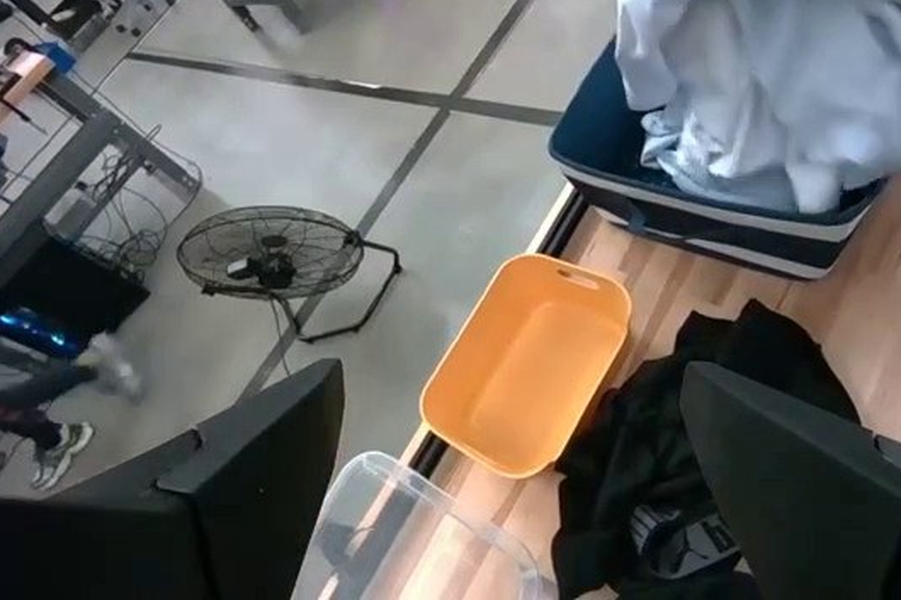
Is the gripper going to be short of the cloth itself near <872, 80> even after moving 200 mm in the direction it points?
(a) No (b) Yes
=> b
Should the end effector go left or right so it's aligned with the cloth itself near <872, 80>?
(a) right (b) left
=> a
